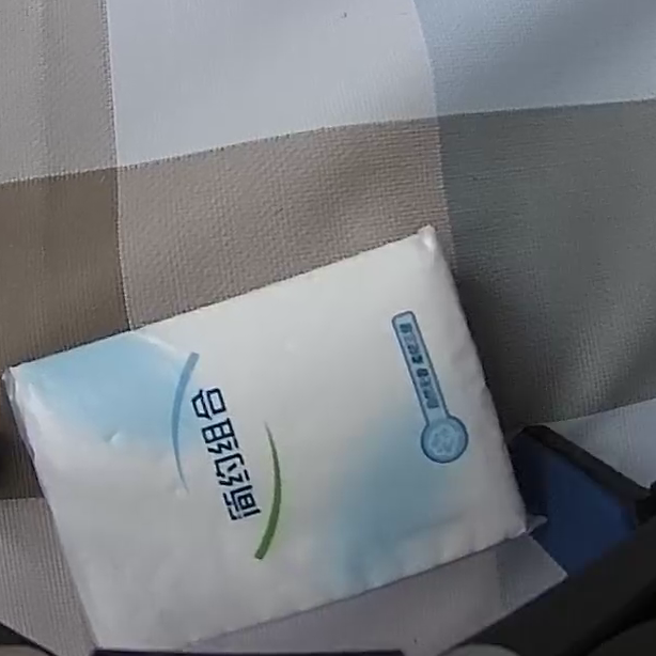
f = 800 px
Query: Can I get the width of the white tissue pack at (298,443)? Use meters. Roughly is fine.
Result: Maybe 0.07 m.
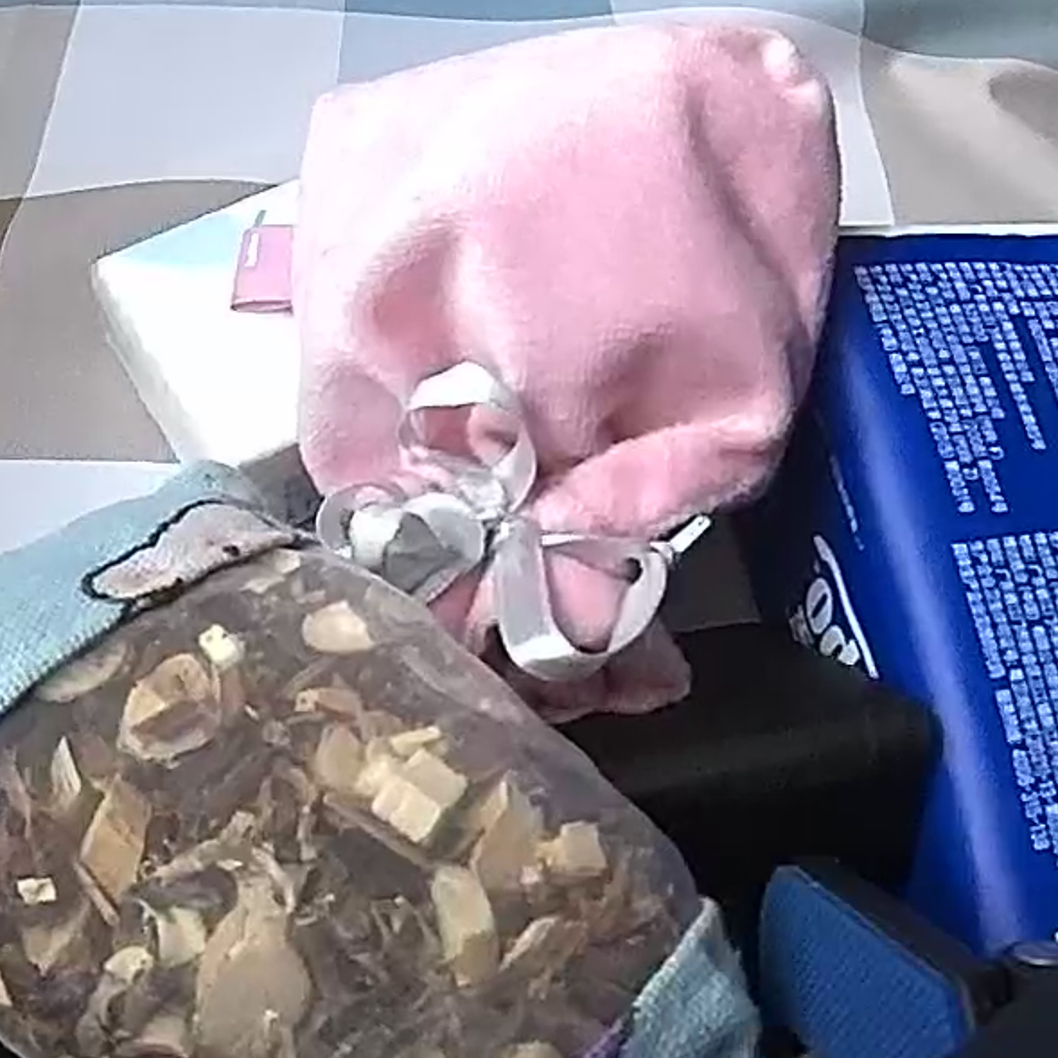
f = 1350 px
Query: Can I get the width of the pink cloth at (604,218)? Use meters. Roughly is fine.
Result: Maybe 0.08 m.
